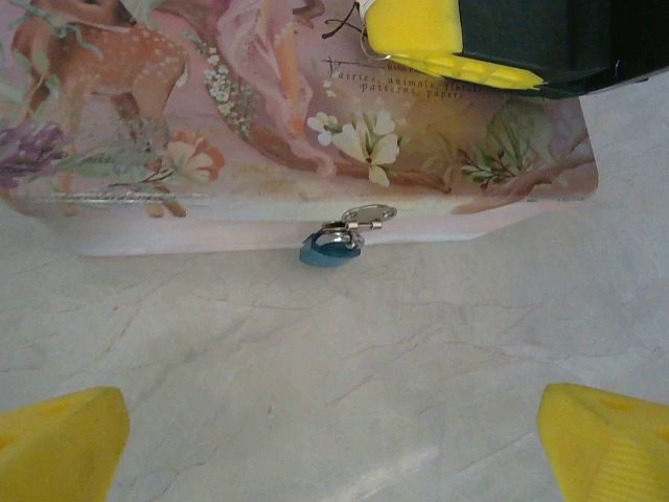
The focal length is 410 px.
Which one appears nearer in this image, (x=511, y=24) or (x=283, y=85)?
(x=511, y=24)

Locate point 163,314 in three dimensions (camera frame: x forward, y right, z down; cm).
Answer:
(19.6, -7.9, 3.0)

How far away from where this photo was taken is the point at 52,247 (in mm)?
186

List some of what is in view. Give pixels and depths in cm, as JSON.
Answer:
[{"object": "padlock", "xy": [330, 249], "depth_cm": 18.7}, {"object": "pink illustrated tin", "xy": [209, 115], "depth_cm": 13.5}, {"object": "silvery hasp", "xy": [368, 215], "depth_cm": 16.1}]

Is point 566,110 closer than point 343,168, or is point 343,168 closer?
point 343,168

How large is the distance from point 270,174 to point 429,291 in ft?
0.477

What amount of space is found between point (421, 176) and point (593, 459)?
0.355ft

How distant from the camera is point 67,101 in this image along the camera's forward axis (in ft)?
0.393

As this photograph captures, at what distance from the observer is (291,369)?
0.211 metres

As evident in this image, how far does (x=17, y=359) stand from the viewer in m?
0.173

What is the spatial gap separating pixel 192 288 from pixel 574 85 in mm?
184

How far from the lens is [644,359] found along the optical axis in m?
0.296

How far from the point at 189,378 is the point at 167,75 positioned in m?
0.133

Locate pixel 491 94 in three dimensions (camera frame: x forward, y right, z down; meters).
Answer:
(0.183, 0.073, -0.071)

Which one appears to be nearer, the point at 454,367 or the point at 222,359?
the point at 222,359

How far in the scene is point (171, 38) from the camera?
13.6 centimetres

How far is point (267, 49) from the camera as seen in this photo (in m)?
0.149

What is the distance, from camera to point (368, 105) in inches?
6.25
